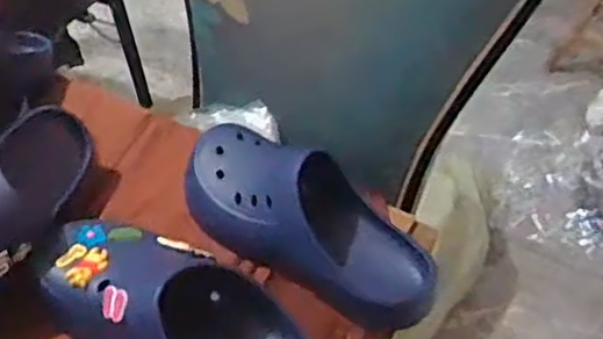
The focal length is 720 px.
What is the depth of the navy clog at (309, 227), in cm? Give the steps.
Edges: (192, 152), (436, 293)
True span ≈ 26.8 cm
Apparent span = √((436 - 192)² + (293 - 152)²) = 282 px
Distance = focal length × true span / apparent span = 720 × 26.8 / 282 = 68.4 cm
